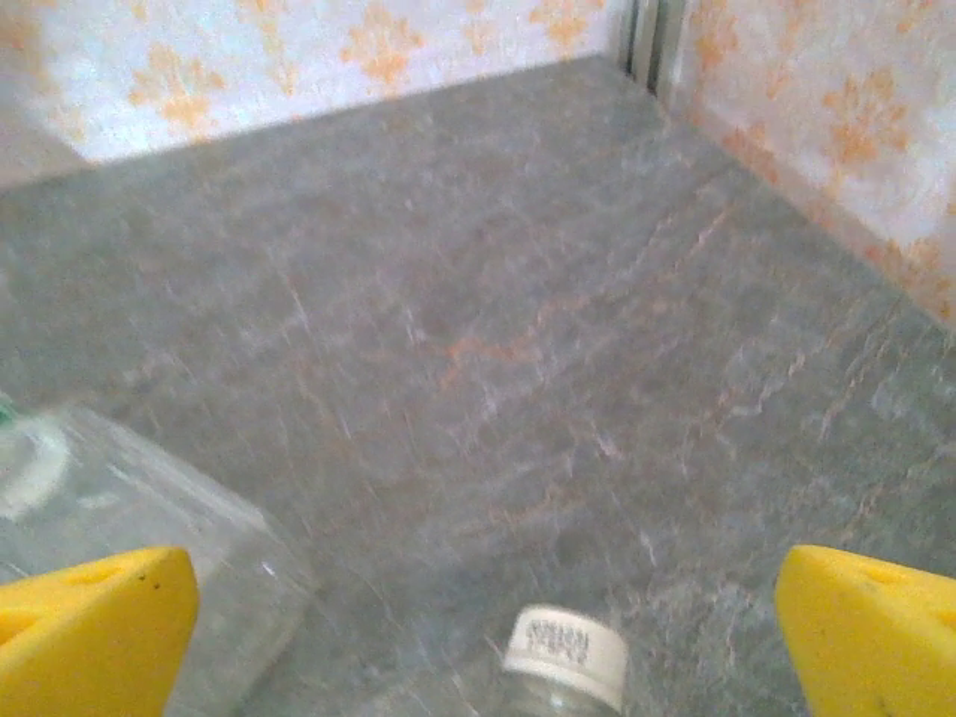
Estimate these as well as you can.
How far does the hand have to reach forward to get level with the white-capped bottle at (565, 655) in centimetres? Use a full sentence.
The approach-axis offset between the TCP and the white-capped bottle at (565, 655) is 2.5 cm.
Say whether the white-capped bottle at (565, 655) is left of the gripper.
no
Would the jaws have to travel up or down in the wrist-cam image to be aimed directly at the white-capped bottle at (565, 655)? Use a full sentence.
For the jaws to point directly at the white-capped bottle at (565, 655), the camera frame direction is down.
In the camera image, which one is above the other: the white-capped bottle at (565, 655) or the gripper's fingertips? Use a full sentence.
The gripper's fingertips appear above the white-capped bottle at (565, 655) in the camera image.
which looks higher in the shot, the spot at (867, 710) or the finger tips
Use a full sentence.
The finger tips are higher in the shot.
